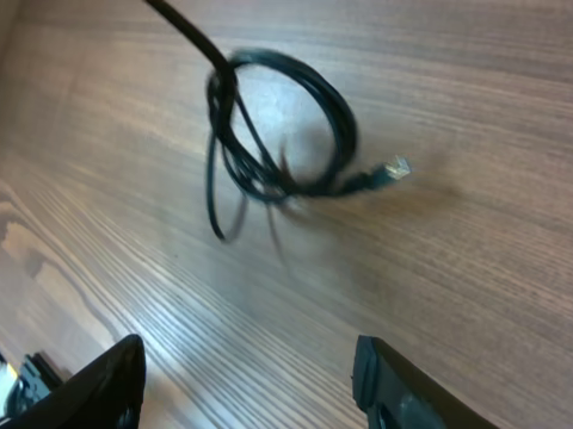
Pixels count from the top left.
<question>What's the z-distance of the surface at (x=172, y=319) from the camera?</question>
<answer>Looks like 424 millimetres.</answer>
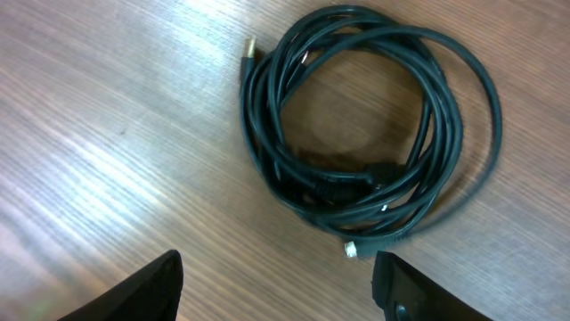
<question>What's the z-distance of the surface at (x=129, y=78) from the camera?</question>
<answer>Looks like 223 millimetres.</answer>
